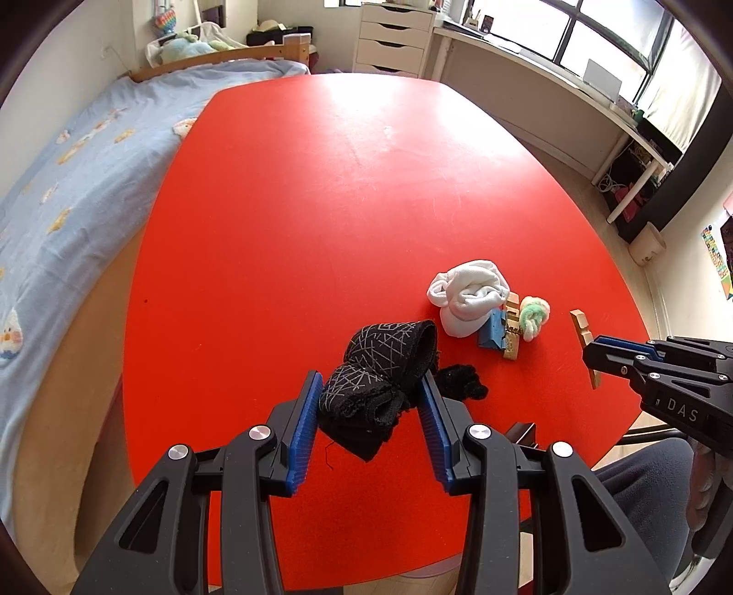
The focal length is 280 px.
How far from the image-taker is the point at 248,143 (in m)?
0.28

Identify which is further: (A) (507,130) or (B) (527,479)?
(A) (507,130)

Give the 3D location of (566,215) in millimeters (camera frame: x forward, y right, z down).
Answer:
(287, 255, -124)

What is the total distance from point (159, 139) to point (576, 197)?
1.89 meters

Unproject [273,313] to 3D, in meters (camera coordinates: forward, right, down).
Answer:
(0.180, -0.064, 0.002)

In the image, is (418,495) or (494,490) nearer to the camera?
(494,490)

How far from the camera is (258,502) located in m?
0.05

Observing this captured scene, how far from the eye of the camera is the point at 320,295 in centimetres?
19.1

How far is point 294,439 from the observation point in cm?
7.6

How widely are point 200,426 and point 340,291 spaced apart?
0.13m

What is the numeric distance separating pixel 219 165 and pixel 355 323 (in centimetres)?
24.3

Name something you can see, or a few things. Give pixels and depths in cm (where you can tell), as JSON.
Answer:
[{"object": "window", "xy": [609, 32]}, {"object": "red oval worktop", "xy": [320, 206], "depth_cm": 23.2}, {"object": "light blue patterned cover", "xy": [68, 182]}]

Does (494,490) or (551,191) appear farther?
(551,191)

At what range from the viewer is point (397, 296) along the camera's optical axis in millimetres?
198

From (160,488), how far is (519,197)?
38.0cm

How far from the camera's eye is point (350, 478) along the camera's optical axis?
0.14 metres

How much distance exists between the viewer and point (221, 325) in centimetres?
17.1

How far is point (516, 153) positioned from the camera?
346 mm
